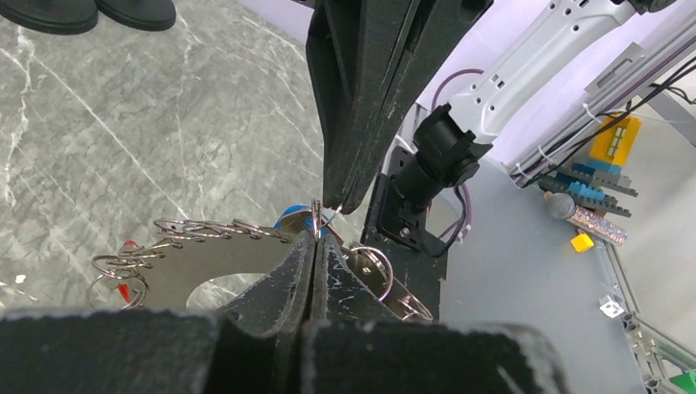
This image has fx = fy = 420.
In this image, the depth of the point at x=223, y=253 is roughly 158 mm.
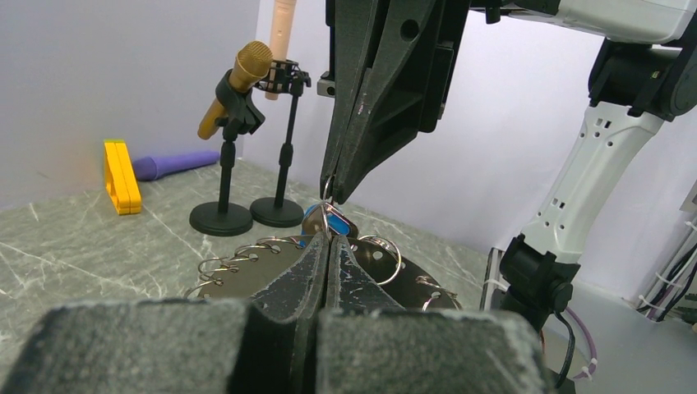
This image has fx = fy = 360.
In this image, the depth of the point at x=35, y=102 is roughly 534 mm.
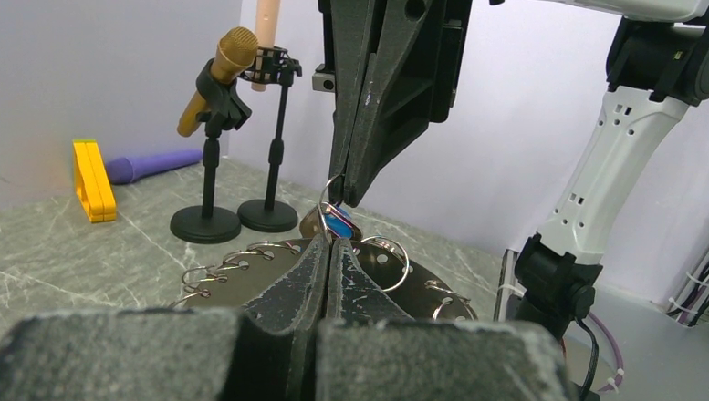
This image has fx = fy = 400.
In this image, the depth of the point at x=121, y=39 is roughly 657 mm.
